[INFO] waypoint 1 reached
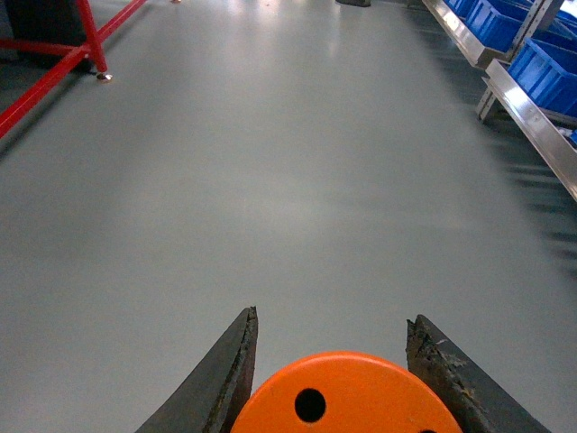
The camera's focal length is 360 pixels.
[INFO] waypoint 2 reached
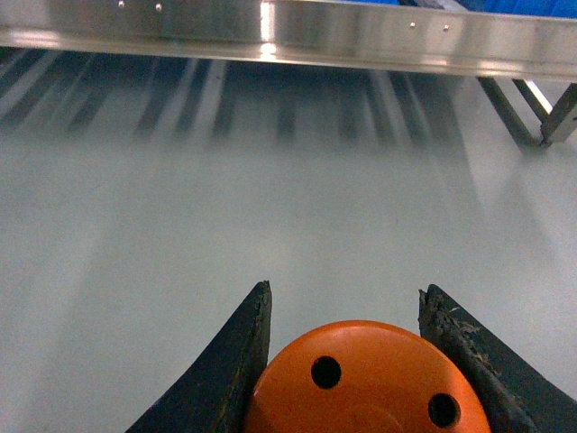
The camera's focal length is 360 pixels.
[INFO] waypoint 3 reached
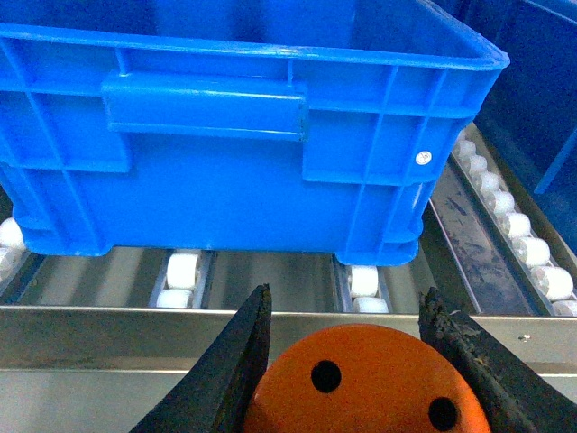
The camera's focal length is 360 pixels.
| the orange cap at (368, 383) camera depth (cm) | 6.5 |
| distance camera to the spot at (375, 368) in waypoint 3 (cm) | 6.7 |
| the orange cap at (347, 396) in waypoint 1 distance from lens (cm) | 6.6 |
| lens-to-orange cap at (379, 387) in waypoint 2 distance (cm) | 6.6 |
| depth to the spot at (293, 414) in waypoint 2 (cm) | 6.5 |
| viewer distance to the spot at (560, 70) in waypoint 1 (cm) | 143.1 |
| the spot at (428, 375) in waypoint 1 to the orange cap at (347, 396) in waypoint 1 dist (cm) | 1.8 |
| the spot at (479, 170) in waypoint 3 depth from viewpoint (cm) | 43.1 |
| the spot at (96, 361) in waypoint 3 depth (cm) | 25.6 |
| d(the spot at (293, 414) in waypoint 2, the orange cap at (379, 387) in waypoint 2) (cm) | 1.6 |
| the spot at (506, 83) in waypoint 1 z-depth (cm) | 169.6 |
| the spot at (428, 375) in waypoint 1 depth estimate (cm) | 7.1 |
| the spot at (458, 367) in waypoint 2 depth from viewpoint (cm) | 7.6 |
